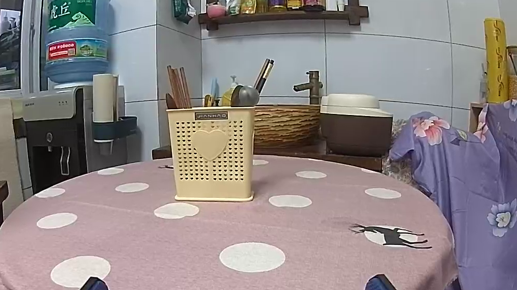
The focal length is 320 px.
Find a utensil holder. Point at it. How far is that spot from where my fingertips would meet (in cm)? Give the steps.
Where the fingertips would meet: at (239, 275), depth ≈ 12.9 cm
Utensil holder: at (211, 142), depth ≈ 51.0 cm
Ahead = object depth - fingertip depth = 51.0 - 12.9 = 38.1 cm
Right of the fingertips ≈ -4.2 cm
Down from the fingertips ≈ -11.0 cm
Distance = √(ahead² + right² + down²) = √(38.1² + (-4.2)² + (-11.0)²) = 39.9 cm
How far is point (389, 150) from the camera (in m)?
0.923
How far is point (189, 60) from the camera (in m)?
1.366
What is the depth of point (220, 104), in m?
1.435
